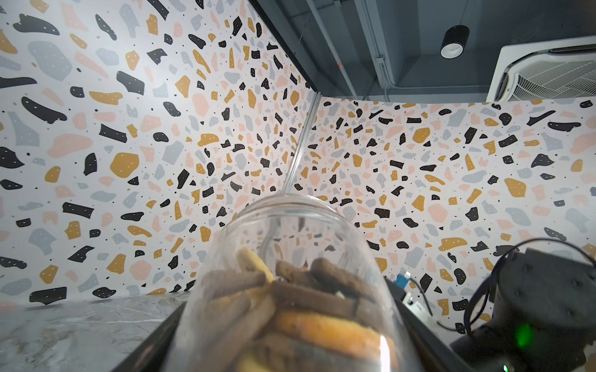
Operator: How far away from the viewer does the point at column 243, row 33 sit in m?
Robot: 0.696
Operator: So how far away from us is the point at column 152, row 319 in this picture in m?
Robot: 0.529
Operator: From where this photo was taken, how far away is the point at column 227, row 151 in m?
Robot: 0.749
